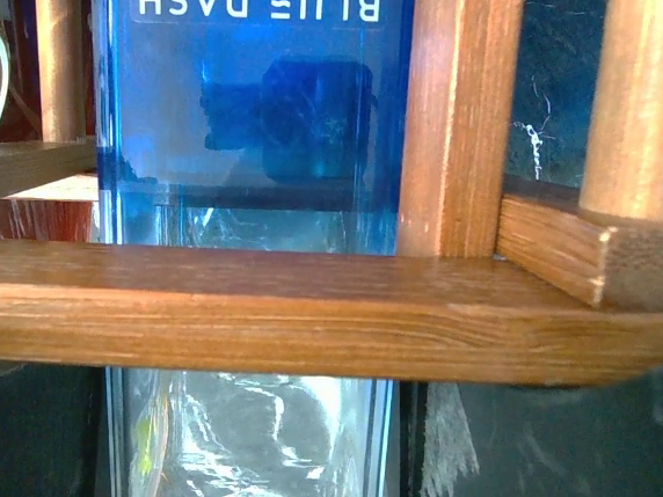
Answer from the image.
> Find the left/right offset of the rack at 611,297 relative to the tips of the gripper.
Right by 4.3 centimeters.
> What about the blue bottle at 253,30, within 4 centimeters of the jaw tips? True or false?
False.
> Find the distance between the rack and the camera.
About 5.5 centimeters.
